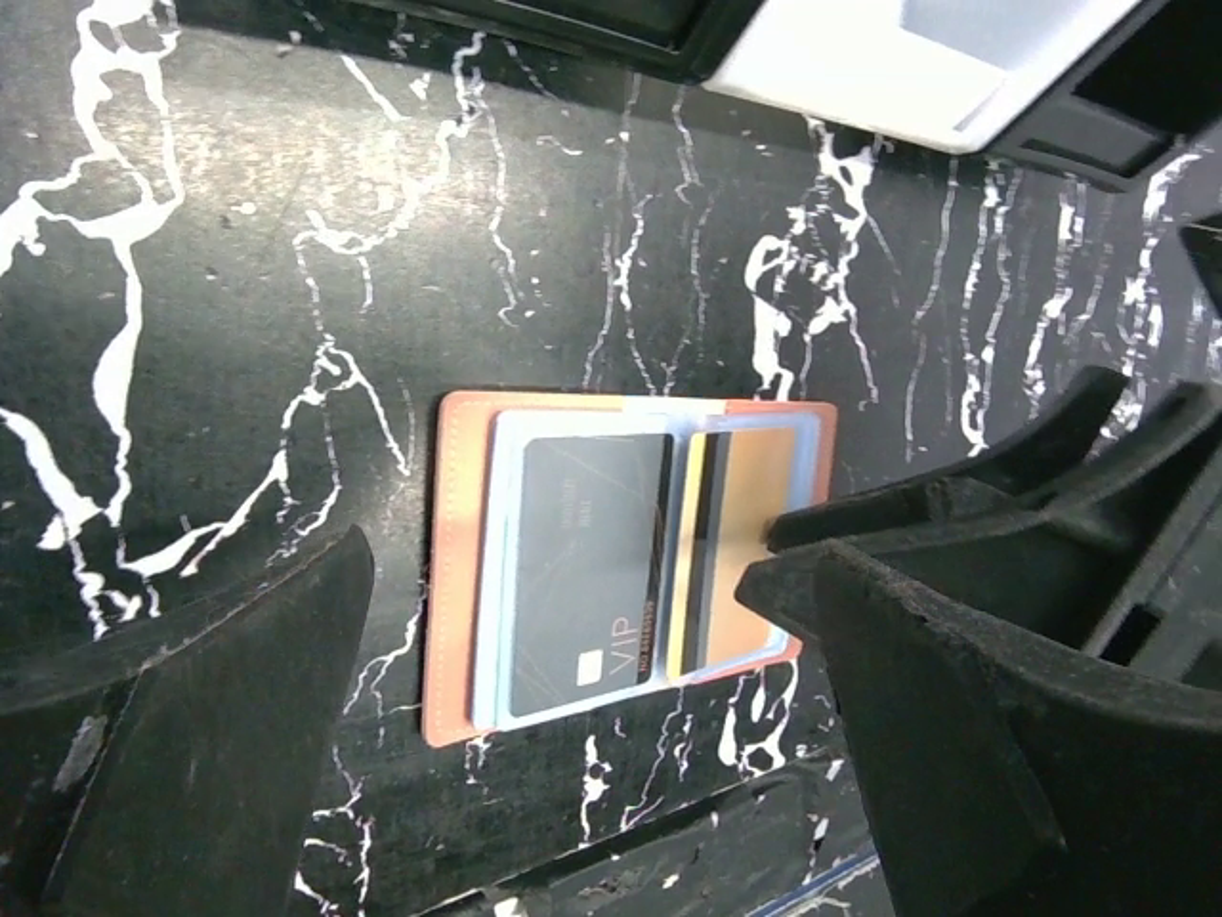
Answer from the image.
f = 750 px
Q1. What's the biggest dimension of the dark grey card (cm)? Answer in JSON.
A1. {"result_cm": 8.5}

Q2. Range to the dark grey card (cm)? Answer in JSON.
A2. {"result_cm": 22.6}

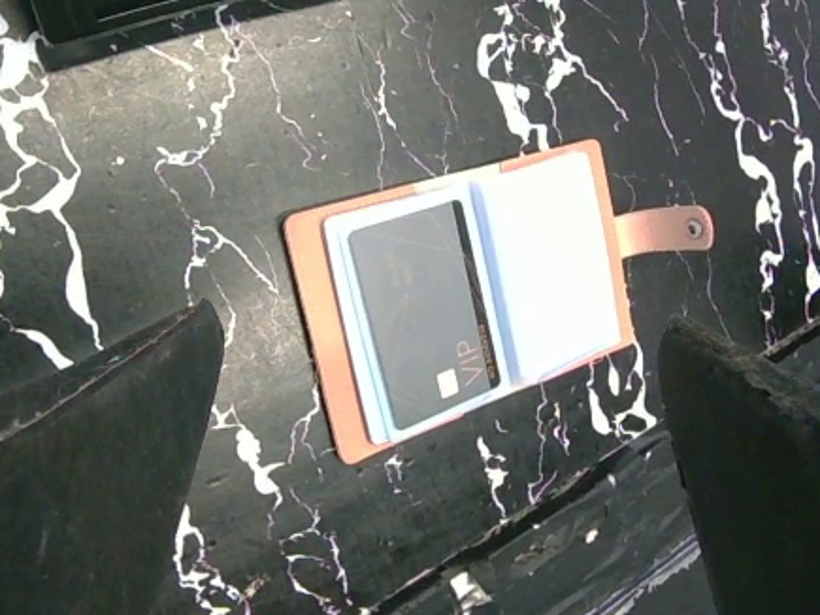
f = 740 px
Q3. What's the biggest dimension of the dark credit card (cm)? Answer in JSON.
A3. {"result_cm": 8.4}

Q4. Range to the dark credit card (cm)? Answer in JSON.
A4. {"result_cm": 30.4}

